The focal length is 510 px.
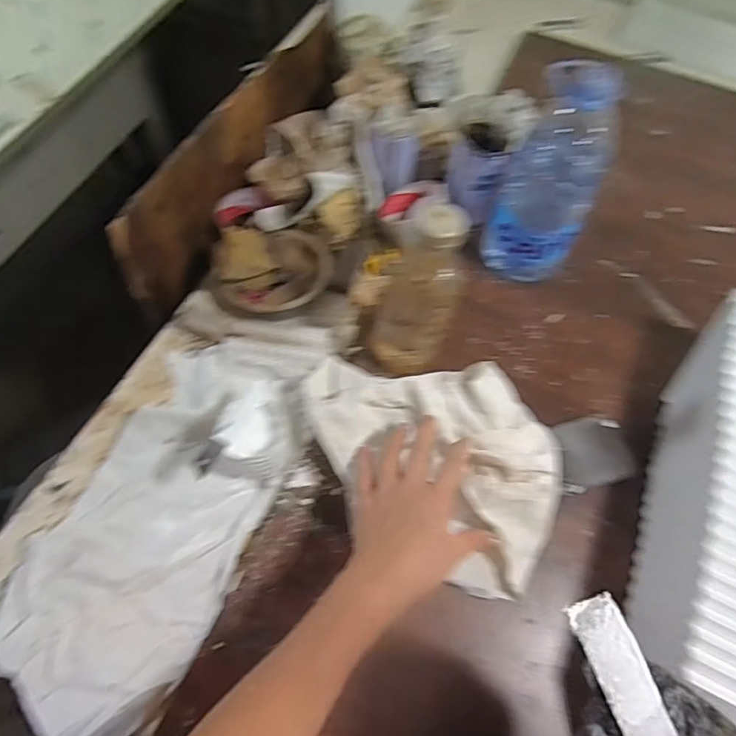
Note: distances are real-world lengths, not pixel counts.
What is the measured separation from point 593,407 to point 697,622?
246mm

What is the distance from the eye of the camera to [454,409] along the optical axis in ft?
1.76

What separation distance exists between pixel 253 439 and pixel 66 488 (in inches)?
8.85

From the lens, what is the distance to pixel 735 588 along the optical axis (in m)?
0.40

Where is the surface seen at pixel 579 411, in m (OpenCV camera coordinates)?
(0.240, 0.050, 0.578)

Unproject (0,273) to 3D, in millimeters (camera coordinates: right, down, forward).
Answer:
(-1146, -295, 1565)

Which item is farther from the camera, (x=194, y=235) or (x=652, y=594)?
(x=194, y=235)

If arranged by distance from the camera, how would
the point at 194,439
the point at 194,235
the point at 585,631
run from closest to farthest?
the point at 585,631 → the point at 194,439 → the point at 194,235

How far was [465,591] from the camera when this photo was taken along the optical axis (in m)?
0.48

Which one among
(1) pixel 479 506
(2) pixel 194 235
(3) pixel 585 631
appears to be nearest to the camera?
(3) pixel 585 631

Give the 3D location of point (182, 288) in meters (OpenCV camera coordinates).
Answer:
(-0.253, -0.108, 0.689)

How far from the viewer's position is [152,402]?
590 mm

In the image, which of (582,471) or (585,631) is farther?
(582,471)

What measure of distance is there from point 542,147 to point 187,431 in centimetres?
49.6

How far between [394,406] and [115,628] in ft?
1.13

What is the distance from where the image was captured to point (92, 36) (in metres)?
0.95

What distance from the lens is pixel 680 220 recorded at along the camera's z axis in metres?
0.74

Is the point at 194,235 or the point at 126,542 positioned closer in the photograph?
the point at 126,542

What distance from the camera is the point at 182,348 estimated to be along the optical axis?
2.031ft

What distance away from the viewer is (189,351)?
0.61 m

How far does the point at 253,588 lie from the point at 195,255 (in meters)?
0.44

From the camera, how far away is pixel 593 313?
2.114 feet

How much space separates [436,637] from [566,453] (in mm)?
226
